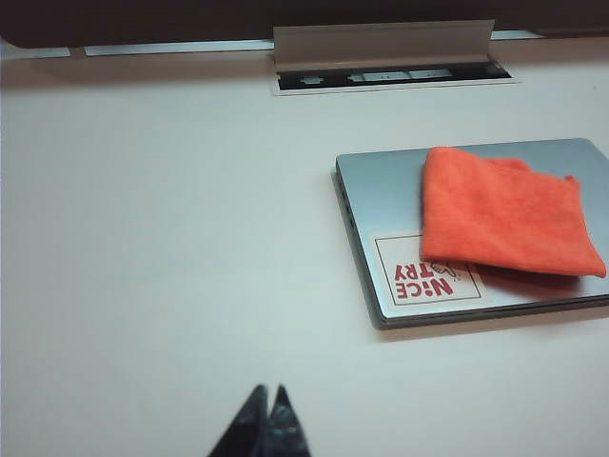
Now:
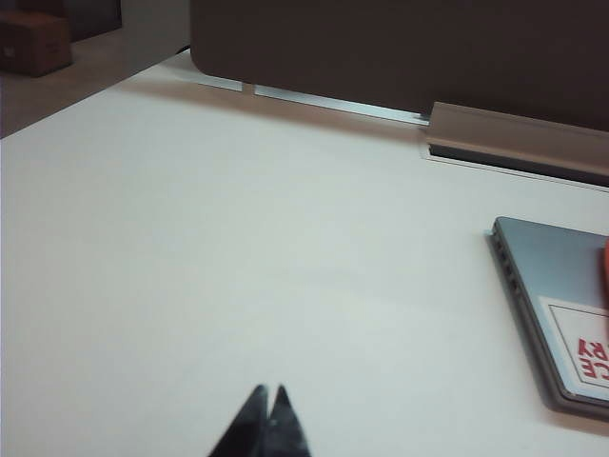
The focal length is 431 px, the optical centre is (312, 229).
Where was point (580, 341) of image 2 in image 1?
[398, 267]
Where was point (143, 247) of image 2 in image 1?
[7, 291]
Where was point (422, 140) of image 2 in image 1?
[272, 70]
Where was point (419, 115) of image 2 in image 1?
[264, 40]
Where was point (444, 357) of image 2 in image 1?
[296, 312]
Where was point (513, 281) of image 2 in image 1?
[351, 220]
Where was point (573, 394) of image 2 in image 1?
[388, 318]
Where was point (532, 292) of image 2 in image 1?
[362, 231]
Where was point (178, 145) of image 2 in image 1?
[14, 154]
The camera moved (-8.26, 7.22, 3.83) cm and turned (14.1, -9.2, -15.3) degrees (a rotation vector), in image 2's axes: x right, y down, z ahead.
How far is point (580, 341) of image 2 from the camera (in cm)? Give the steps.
In image 1: (398, 267)
Lens distortion: small
With the camera's turn undone = (398, 267) rotated by (-14.1, 9.2, 15.3) degrees = (450, 416)
Disparity in x = 450 - 580 = -130 px
Pixels from centre = 450 - 312 = 138 px
Depth = (focal length * move right - pixels from centre * move ahead) / disparity = (431 * (-8.26) - 138 * 3.83) / (-130) = (-3560.06 - 528.54) / (-130) = -4088.6 / (-130) = 31.5 cm
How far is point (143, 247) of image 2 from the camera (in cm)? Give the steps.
In image 1: (7, 291)
Lens distortion: small
With the camera's turn undone = (7, 291) rotated by (-14.1, 9.2, 15.3) degrees = (72, 321)
Disparity in y = 321 - 247 = 74 px
Pixels from centre = 321 - 229 = 92 px
Depth = (focal length * move down - pixels from centre * move ahead) / disparity = (431 * 7.22 - 92 * 3.83) / 74 = (3111.82 - 352.36) / 74 = 2759.46 / 74 = 37.3 cm
